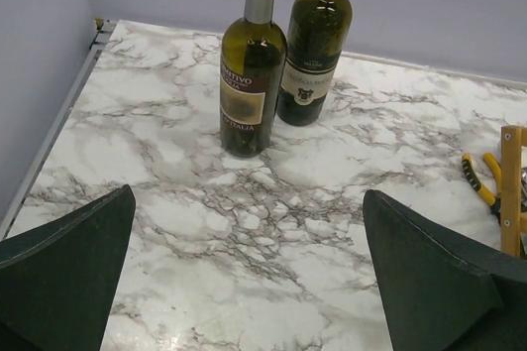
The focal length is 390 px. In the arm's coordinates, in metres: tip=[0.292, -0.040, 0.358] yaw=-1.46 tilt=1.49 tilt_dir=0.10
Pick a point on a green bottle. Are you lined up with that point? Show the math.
Green bottle: at (251, 56)
Where the gripper would land if lowered vertically: (222, 345)
Error right in the picture ≈ 0.010 m
Error up in the picture ≈ 0.245 m
Picture right, in the arm's axes = (cos(yaw), sin(yaw)) = (cos(-1.46), sin(-1.46)) = (0.111, -0.994)
Picture up, in the arm's axes = (-sin(yaw), cos(yaw)) = (0.994, 0.111)
Move = error right * picture right + error up * picture up = 0.010 * (0.111, -0.994) + 0.245 * (0.994, 0.111) = (0.245, 0.017) m
Target = tip + move = (0.292, -0.040) + (0.245, 0.017) = (0.537, -0.023) m
Distance to move = sqrt(0.245^2 + 0.017^2) = 0.246 m
Lined up (within 0.02 m)? 0.246 >= 0.02, so no
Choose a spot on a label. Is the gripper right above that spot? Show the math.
Label: at (246, 100)
Where the gripper would land if lowered vertically: (222, 345)
Error right in the picture ≈ 0.010 m
Error up in the picture ≈ 0.237 m
Picture right, in the arm's axes = (cos(yaw), sin(yaw)) = (cos(-1.46), sin(-1.46)) = (0.111, -0.994)
Picture up, in the arm's axes = (-sin(yaw), cos(yaw)) = (0.994, 0.111)
Move = error right * picture right + error up * picture up = 0.010 * (0.111, -0.994) + 0.237 * (0.994, 0.111) = (0.237, 0.016) m
Target = tip + move = (0.292, -0.040) + (0.237, 0.016) = (0.529, -0.024) m
Distance to move = sqrt(0.237^2 + 0.016^2) = 0.238 m
Lined up (within 0.02 m)? 0.238 >= 0.02, so no
